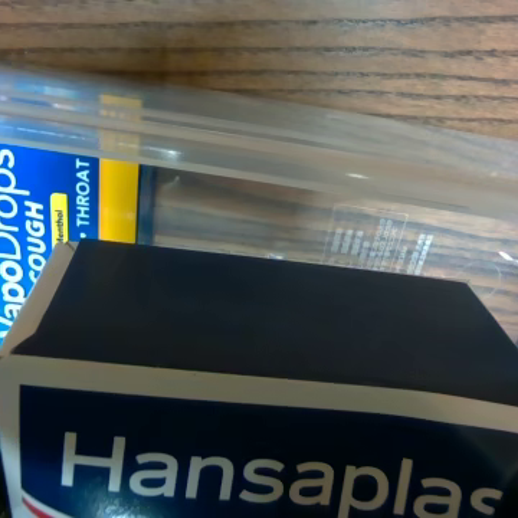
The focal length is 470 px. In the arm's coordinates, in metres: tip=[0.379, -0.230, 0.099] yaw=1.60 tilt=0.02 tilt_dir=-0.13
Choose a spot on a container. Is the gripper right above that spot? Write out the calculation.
Container: pixel (294, 182)
Spot straight below the gripper: (242, 225)
Offset right in the image ≈ 0.020 m
Offset up in the image ≈ 0.018 m
Image right, in the arm's axes = (cos(yaw), sin(yaw)) = (cos(1.60), sin(1.60)) = (-0.029, 1.000)
Image up, in the arm's axes = (-sin(yaw), cos(yaw)) = (-1.000, -0.029)
Move = offset right * image right + offset up * image up = 0.020 * (-0.029, 1.000) + 0.018 * (-1.000, -0.029) = (-0.019, 0.019) m
New position = tip + move = (0.379, -0.230) + (-0.019, 0.019) = (0.360, -0.211) m
Length of the move = sqrt((-0.019)^2 + 0.019^2) = 0.027 m
Lined up (within 0.02 m)? 0.027 >= 0.02, so no
